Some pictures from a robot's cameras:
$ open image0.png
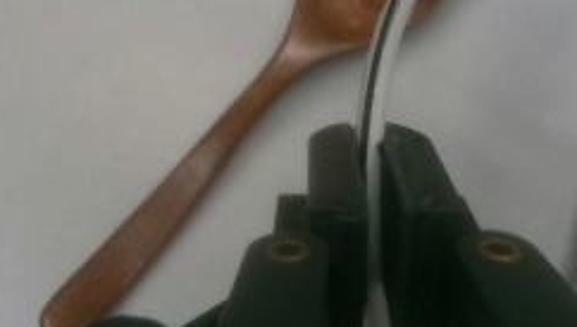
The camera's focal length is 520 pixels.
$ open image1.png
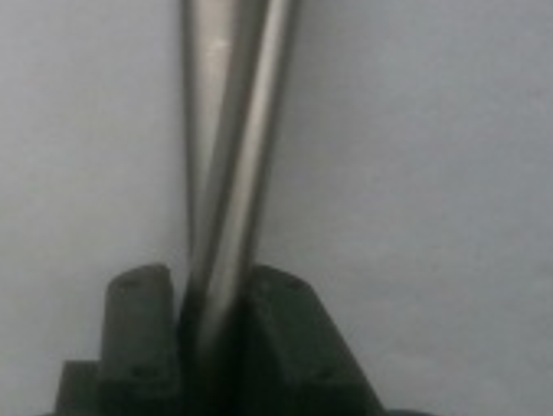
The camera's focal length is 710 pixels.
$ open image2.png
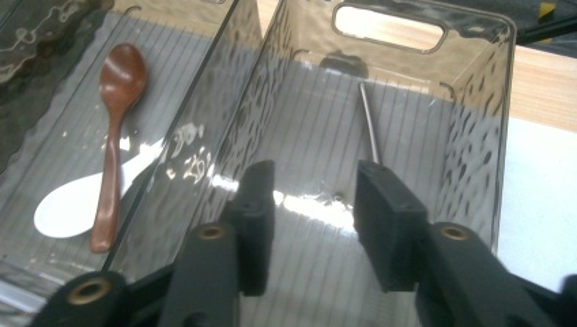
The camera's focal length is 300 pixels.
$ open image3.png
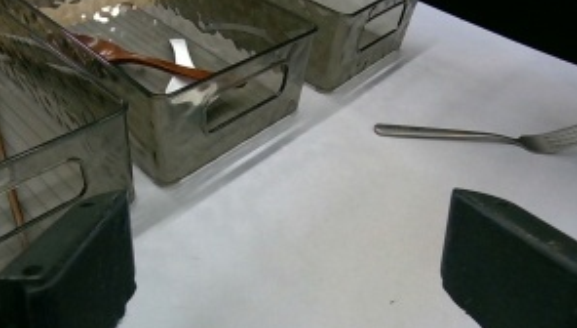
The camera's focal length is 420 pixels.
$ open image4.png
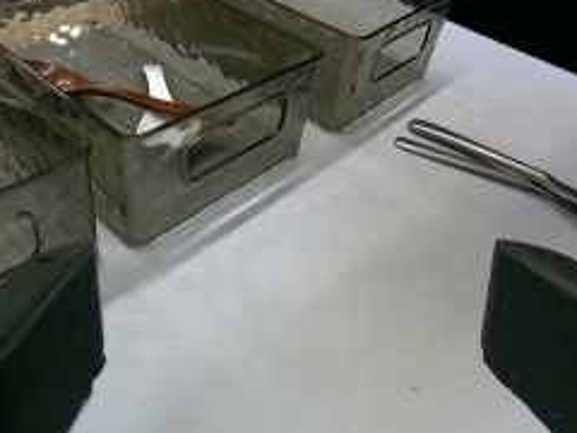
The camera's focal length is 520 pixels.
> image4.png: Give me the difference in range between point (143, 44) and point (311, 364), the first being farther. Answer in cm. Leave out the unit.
19.2
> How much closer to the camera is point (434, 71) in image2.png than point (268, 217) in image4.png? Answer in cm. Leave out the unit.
7.5
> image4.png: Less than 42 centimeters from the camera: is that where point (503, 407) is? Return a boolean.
true
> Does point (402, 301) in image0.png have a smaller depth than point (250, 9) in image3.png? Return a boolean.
true
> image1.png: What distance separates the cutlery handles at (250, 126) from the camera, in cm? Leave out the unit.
9.2
